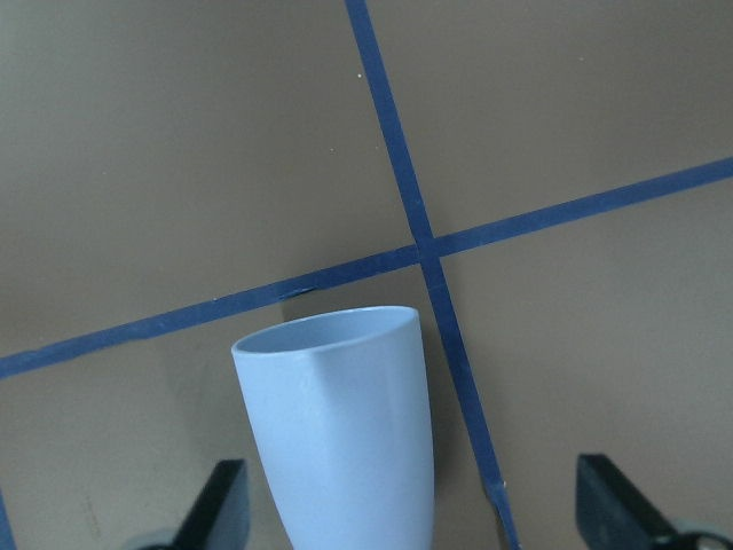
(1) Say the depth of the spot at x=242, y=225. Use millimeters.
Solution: Maybe 261 millimeters.
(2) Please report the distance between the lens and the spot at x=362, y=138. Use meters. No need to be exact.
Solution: Maybe 0.26 meters.
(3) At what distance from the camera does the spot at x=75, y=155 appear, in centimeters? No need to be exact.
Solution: 26 centimeters.
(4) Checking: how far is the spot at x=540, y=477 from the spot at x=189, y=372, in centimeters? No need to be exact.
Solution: approx 18 centimeters
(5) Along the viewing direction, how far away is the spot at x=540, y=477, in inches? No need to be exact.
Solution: Its depth is about 10 inches.
